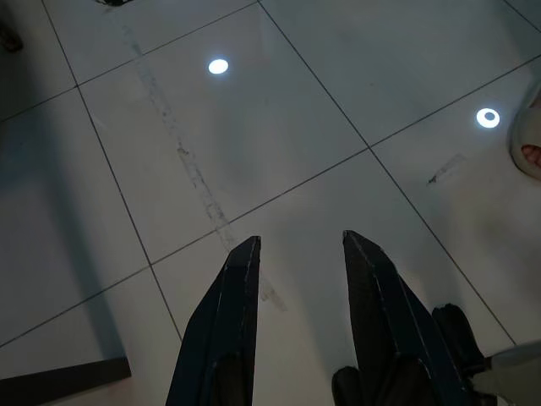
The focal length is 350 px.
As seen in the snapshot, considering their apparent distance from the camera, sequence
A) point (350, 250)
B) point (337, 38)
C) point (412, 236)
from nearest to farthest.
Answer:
point (350, 250)
point (412, 236)
point (337, 38)

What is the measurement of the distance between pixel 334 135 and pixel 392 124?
0.144 metres

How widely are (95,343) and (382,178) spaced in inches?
27.94

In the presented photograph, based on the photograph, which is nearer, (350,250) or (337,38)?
(350,250)

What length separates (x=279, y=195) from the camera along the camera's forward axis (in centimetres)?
79.7

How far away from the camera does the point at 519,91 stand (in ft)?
2.785

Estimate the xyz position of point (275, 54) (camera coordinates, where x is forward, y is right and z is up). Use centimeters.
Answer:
(92.7, 0.6, 39.9)

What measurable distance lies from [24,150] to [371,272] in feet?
3.448

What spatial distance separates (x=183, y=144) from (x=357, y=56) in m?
0.503

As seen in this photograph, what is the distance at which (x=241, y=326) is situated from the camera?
0.073 metres

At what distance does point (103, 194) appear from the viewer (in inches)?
32.81

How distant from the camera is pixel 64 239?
0.807 m

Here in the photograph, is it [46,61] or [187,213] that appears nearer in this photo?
[187,213]

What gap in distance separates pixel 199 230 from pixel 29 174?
1.550 feet

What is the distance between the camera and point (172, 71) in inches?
36.76

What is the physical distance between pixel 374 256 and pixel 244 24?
102.5 cm

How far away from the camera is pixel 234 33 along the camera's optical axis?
3.153ft

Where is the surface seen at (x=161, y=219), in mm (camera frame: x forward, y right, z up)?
(799, -257, -35)

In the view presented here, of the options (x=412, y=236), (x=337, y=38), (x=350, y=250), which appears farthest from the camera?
(x=337, y=38)

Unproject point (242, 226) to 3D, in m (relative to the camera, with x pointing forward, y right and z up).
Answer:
(0.777, -0.070, -0.049)

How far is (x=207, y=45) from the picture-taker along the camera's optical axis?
3.131ft

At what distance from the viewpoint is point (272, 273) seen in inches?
29.01

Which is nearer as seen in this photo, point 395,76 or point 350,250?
point 350,250
